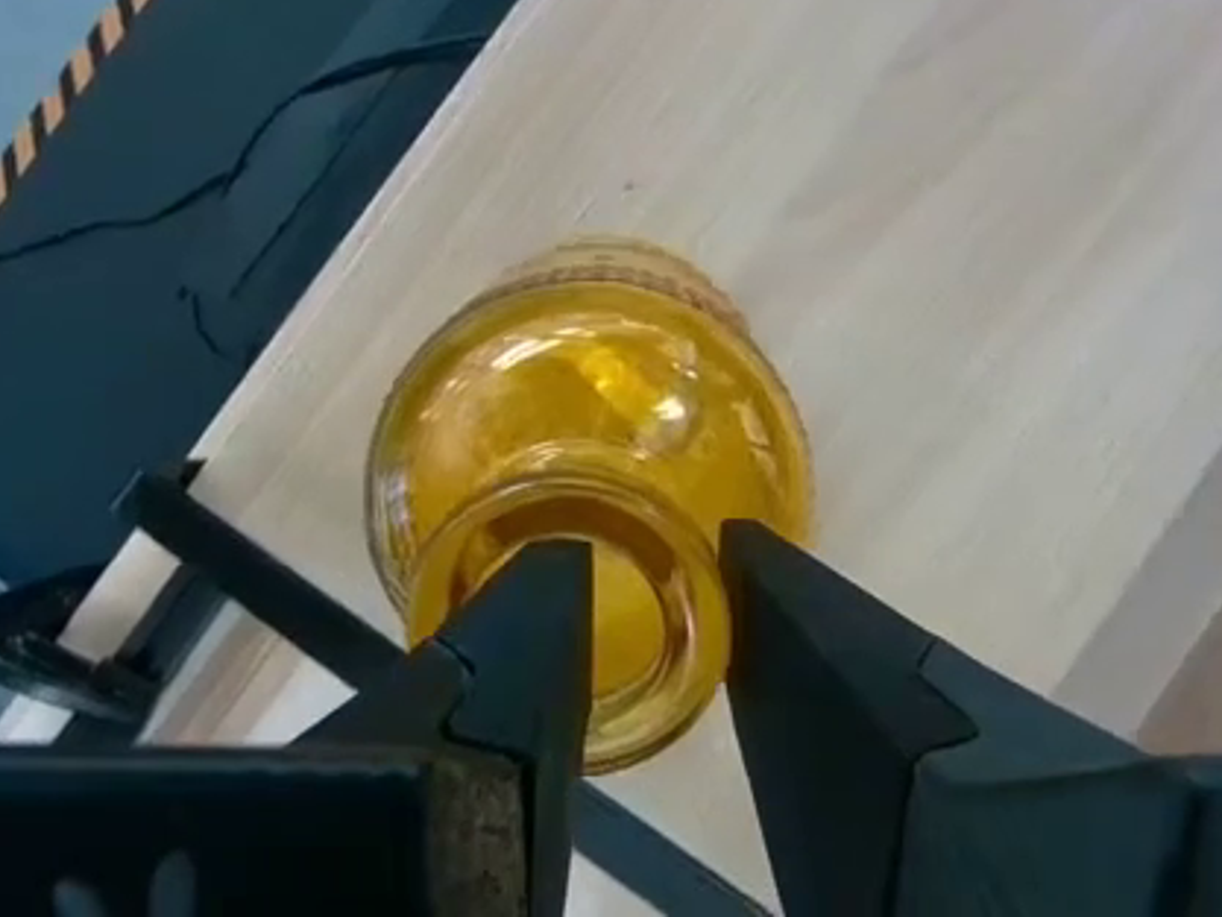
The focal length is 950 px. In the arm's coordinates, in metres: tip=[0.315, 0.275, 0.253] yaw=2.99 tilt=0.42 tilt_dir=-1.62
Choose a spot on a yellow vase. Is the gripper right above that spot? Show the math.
Yellow vase: pixel (590, 420)
Going straight down, the gripper lands at: (668, 562)
Offset right in the picture ≈ -0.009 m
Offset up in the picture ≈ 0.017 m
Picture right, in the arm's axes = (cos(yaw), sin(yaw)) = (cos(2.99), sin(2.99)) = (-0.989, 0.151)
Picture up, in the arm's axes = (-sin(yaw), cos(yaw)) = (-0.151, -0.989)
Move = offset right · picture right + offset up · picture up = -0.009 · (-0.989, 0.151) + 0.017 · (-0.151, -0.989) = (0.006, -0.018) m
Goal = tip + move = (0.315, 0.275) + (0.006, -0.018) = (0.321, 0.257) m
Distance to move = √(0.006² + (-0.018)²) = 0.019 m
Lined up (within 0.02 m)? 0.019 < 0.02, so yes
